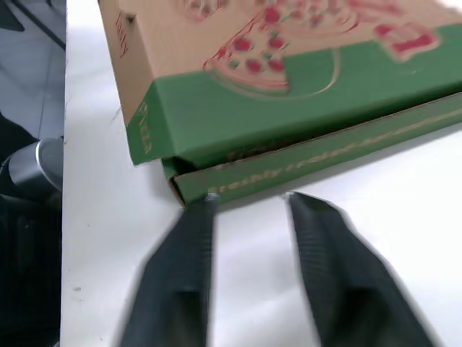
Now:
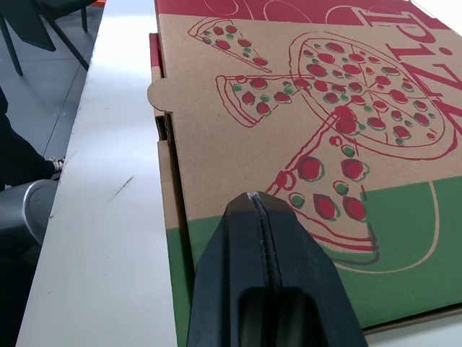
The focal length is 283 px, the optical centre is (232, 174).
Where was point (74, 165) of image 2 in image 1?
[75, 104]
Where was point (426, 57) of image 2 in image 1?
out of view
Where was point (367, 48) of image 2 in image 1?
out of view
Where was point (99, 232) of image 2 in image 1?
[104, 146]
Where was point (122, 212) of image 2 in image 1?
[119, 131]
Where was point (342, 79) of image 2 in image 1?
out of view
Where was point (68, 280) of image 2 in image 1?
[88, 179]
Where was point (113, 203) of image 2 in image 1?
[111, 126]
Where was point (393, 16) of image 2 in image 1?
out of view
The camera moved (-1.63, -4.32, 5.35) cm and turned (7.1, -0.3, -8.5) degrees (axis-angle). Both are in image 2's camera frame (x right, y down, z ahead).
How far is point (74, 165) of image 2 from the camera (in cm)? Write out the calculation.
Same point in image 1: (75, 104)
Lens distortion: small
With the camera's turn undone = (75, 104) rotated by (-7.1, 0.3, 8.5) degrees = (90, 119)
Shift in y = 119 - 165 = -46 px
Pixels from centre = 119 - 174 = -55 px
Depth = (focal length * move down - pixels from centre * move ahead) / shift = (283 * (-4.32) - (-55) * 5.35) / (-46) = (-1222.56 - (-294.25)) / (-46) = -928.31 / (-46) = 20.2 cm
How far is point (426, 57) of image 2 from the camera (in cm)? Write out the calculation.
Same point in image 1: out of view, so can't triangulate
Depth by eye ≈ 16.9 cm
